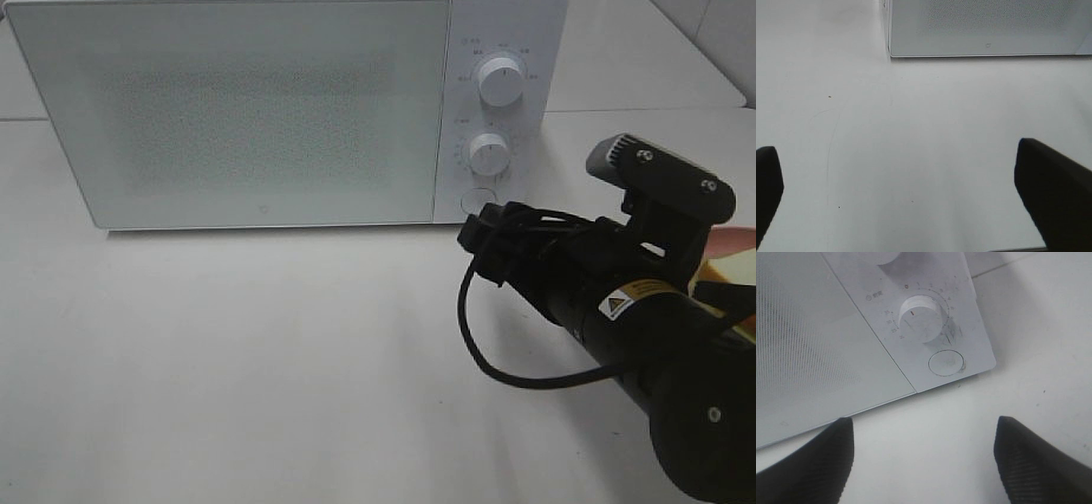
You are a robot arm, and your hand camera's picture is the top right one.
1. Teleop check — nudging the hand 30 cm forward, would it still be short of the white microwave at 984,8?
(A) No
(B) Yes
(B) Yes
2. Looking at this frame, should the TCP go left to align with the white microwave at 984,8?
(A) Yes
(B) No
(B) No
